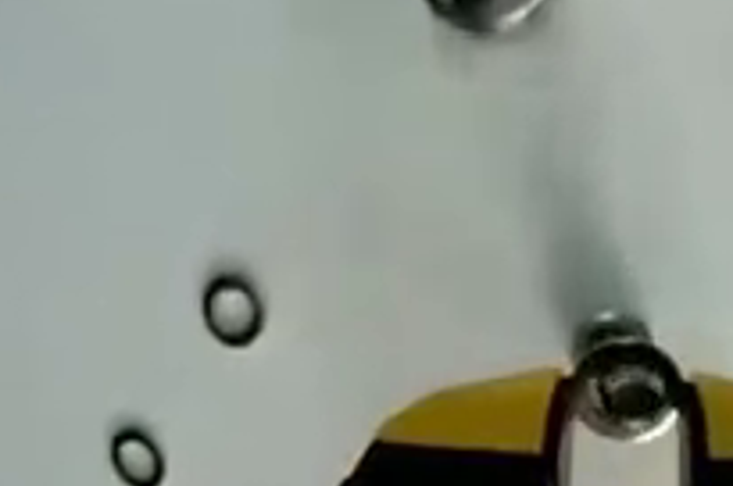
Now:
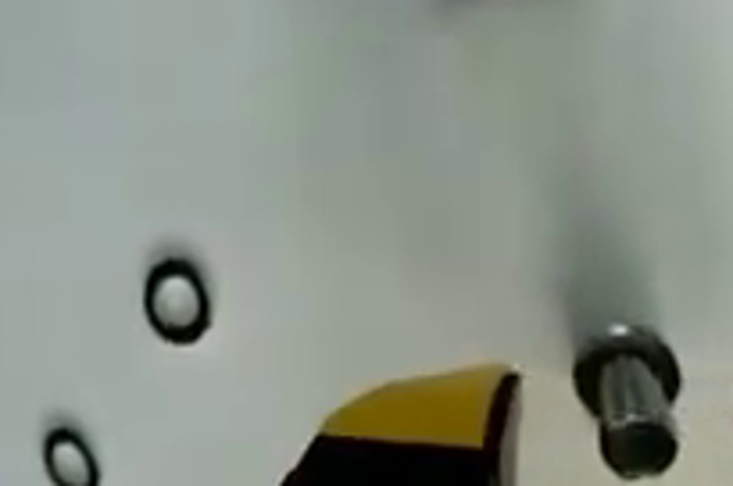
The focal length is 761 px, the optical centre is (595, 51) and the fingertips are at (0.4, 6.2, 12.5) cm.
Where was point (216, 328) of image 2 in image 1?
[269, 332]
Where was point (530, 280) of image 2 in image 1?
[539, 291]
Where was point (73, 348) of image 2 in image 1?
[132, 356]
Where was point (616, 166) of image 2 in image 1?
[607, 188]
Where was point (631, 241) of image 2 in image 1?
[621, 255]
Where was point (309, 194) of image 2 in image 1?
[344, 215]
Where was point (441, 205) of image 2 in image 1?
[460, 224]
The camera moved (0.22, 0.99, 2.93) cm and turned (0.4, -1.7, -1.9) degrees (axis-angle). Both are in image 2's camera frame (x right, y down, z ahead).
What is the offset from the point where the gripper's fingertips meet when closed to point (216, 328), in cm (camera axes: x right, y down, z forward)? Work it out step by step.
Same point in image 1: (269, 332)
Lens distortion: too large to triangulate
Depth ~ 13.9 cm
Right of the camera ~ -8.0 cm
Down from the camera ~ 5.9 cm
From the fingertips = (right, down, depth) - fingertips = (-8.0, 5.9, 13.9) - (0.4, 6.2, 12.5) = (-8.4, -0.3, 1.4) cm
If I closed now, would that point be between the fingertips? no
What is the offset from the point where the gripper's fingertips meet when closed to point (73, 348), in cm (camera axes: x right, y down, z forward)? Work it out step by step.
Same point in image 1: (132, 356)
Lens distortion: too large to triangulate
Depth ~ 13.6 cm
Right of the camera ~ -12.1 cm
Down from the camera ~ 6.9 cm
From the fingertips = (right, down, depth) - fingertips = (-12.1, 6.9, 13.6) - (0.4, 6.2, 12.5) = (-12.5, 0.7, 1.1) cm
If I closed now, would that point be between the fingertips? no
